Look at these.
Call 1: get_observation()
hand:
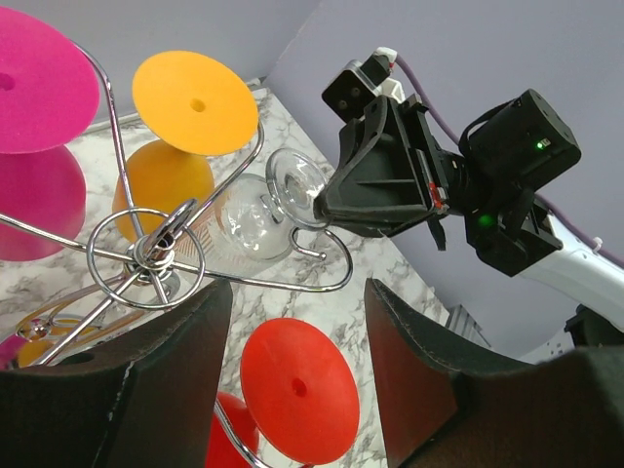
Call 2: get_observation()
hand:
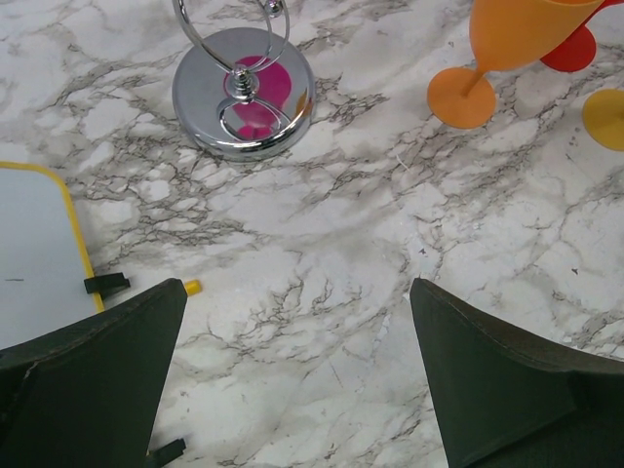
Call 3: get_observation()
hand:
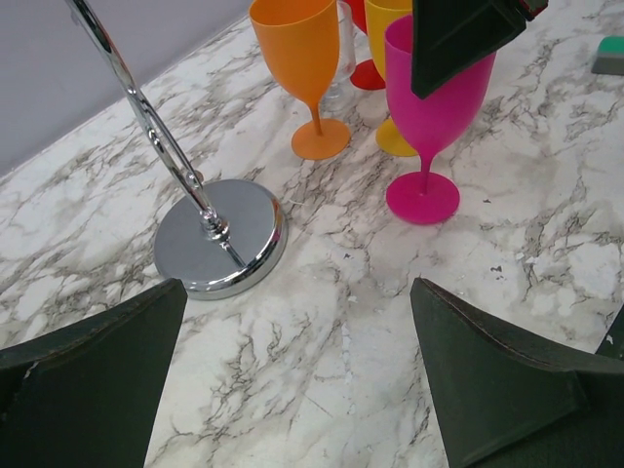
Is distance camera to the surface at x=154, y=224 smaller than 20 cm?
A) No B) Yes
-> A
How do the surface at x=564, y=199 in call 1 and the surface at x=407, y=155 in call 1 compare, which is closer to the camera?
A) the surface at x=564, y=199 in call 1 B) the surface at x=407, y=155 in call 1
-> B
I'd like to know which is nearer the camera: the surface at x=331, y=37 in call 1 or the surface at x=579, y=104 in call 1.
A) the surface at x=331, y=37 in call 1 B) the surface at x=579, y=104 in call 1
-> B
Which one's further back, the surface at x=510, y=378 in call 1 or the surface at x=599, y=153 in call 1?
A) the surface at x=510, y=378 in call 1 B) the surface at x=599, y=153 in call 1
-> B
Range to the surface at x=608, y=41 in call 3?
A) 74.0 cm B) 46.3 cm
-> B
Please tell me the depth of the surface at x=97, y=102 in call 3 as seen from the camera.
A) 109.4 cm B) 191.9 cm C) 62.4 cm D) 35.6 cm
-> C
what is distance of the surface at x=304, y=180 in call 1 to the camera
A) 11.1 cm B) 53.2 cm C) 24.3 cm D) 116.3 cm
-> C
